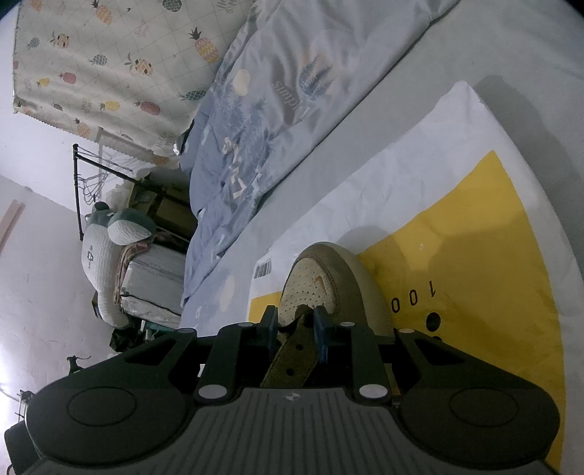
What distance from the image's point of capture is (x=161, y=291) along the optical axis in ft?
4.072

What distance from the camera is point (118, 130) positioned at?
1.219 meters

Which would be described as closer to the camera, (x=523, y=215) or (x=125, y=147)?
(x=523, y=215)

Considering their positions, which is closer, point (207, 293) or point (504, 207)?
point (504, 207)

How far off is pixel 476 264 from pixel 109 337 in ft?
7.430

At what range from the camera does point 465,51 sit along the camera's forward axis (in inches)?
7.13

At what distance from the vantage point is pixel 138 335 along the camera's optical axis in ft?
5.217

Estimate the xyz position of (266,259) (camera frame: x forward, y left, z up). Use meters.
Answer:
(0.364, 0.033, -0.016)

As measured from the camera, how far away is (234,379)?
0.062 meters

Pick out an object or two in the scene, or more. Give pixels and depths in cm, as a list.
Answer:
- pineapple-print curtain [109, 54]: 84.2 cm
- tan suede shoe [328, 281]: 19.4 cm
- blue printed duvet [277, 109]: 54.9 cm
- plush toy [106, 249]: 121.2 cm

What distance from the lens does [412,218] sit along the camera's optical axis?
0.607 feet

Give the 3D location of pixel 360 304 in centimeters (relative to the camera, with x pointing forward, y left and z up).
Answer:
(15.8, -4.1, -3.4)

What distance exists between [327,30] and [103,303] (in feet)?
5.408

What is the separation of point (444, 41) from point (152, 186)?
5.214ft

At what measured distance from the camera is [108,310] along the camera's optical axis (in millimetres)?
1303

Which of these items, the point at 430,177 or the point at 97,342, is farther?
the point at 97,342

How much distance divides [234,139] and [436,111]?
70.2 centimetres

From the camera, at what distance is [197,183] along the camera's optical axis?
1.108 metres
